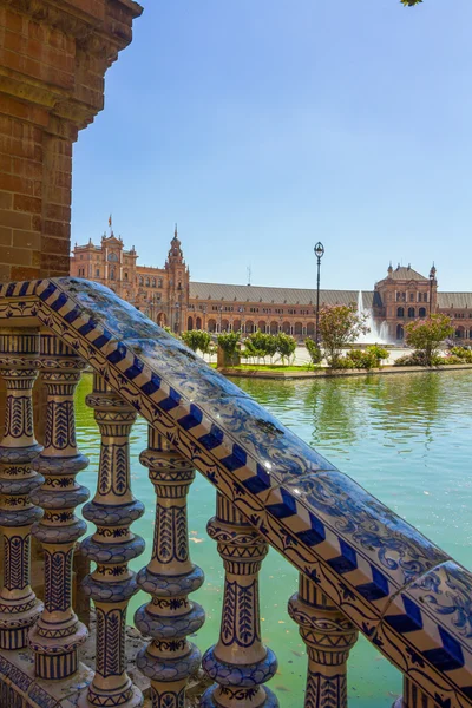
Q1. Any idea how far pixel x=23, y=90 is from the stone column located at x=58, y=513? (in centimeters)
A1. 96.2 cm

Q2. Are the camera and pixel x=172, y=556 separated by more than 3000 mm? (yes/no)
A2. No

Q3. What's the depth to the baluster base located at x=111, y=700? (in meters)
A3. 1.887 m

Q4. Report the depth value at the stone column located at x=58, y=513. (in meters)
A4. 1.907 m

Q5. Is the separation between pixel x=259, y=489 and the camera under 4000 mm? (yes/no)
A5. Yes

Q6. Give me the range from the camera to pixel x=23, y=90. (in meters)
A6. 2.011 m

